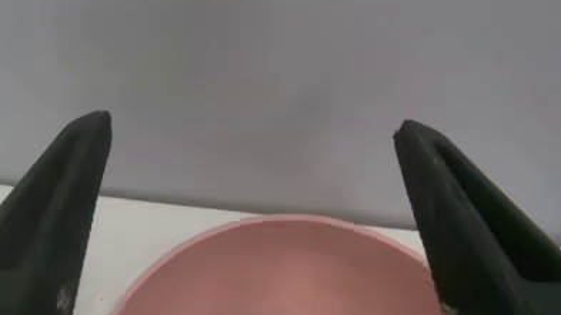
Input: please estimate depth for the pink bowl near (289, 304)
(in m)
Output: 0.201
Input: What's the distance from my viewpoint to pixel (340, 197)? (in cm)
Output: 26.4
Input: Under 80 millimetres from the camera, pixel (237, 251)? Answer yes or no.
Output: No.
